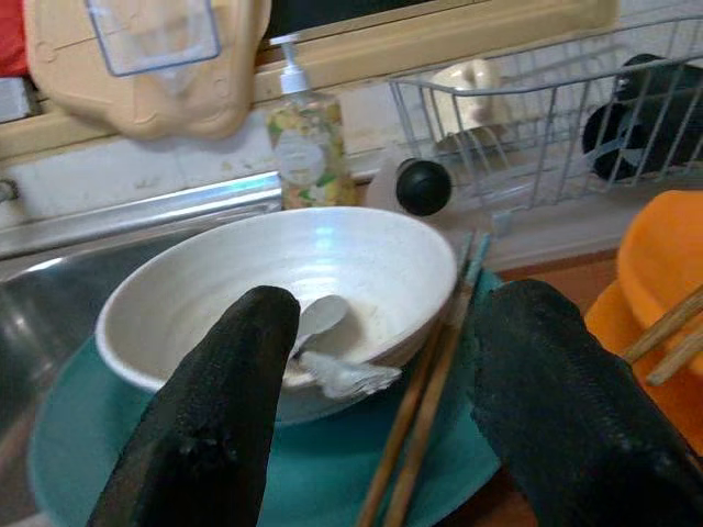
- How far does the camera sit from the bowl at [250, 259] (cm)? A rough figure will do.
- I'd estimate 28 cm.
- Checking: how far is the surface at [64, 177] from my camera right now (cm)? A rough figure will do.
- The surface at [64, 177] sits about 59 cm away.
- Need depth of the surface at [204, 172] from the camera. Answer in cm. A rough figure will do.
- 59 cm, roughly.
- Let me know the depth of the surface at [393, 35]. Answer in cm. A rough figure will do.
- Approximately 55 cm.
